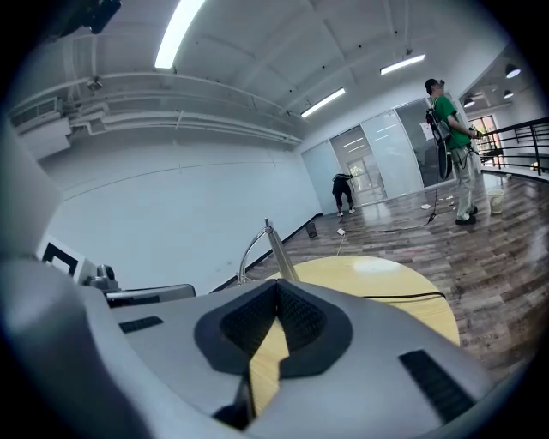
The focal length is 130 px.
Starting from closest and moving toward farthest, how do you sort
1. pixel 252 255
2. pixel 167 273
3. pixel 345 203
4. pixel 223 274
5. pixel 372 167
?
pixel 167 273
pixel 223 274
pixel 252 255
pixel 372 167
pixel 345 203

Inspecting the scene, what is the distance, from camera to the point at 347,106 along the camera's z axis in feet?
9.664

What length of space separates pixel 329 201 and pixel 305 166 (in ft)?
4.970

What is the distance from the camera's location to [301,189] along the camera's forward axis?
4.333 metres

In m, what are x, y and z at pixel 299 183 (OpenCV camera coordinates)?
(0.843, -1.144, 4.353)

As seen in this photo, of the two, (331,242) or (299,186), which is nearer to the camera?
(331,242)

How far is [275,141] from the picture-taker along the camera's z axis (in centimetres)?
399.5

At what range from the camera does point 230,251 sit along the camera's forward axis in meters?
2.205

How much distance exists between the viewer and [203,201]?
2.076 meters

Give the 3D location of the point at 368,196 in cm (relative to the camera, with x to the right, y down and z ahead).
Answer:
(290.1, -60.5, 351.9)

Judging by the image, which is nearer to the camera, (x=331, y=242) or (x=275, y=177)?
(x=331, y=242)

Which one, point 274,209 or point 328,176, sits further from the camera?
point 328,176

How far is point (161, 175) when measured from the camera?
5.386 feet

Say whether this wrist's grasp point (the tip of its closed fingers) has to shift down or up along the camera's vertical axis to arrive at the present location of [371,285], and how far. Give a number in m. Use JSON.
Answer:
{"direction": "down", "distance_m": 0.134}

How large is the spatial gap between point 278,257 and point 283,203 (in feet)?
10.704

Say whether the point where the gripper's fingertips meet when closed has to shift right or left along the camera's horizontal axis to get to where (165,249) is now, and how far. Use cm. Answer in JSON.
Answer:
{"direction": "left", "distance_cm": 157.4}

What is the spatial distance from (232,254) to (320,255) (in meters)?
1.513

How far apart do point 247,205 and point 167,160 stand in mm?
1726

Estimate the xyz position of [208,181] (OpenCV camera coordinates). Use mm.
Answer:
(-1246, -646, 2202)

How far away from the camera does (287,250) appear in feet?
8.677

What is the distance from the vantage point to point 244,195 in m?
2.705

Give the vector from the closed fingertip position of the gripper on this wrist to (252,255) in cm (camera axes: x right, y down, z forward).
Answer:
(-44.6, 72.3, 239.2)

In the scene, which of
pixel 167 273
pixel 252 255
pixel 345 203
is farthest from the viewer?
pixel 345 203

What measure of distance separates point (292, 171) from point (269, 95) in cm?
240.2

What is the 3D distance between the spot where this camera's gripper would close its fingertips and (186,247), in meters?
2.146

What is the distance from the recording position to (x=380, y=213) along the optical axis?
2474 mm

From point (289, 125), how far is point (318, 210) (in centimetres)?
330.4
